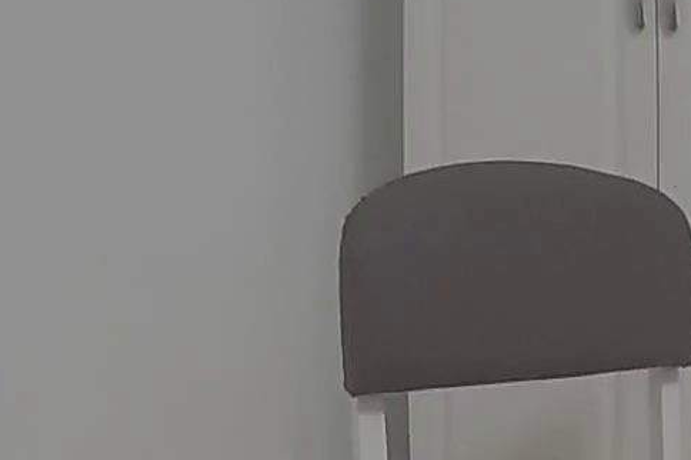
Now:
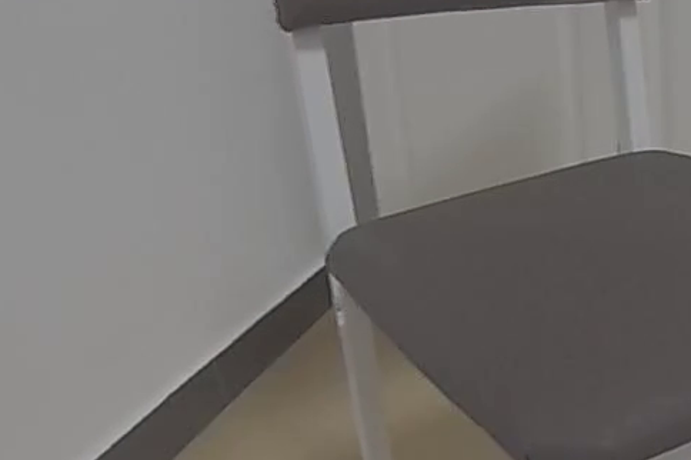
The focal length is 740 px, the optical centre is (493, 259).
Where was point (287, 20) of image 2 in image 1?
[352, 388]
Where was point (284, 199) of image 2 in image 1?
out of view
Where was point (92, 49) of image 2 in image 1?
[161, 334]
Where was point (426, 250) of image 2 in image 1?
out of view
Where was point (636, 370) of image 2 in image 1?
out of view
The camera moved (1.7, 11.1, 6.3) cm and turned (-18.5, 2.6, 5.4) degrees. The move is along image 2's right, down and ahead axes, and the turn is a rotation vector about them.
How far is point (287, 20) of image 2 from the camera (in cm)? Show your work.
Same point in image 1: (352, 388)
Lens distortion: too large to triangulate
Depth ≈ 56.7 cm
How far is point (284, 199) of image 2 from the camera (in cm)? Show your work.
Same point in image 1: out of view, so can't triangulate
Depth ≈ 130.4 cm
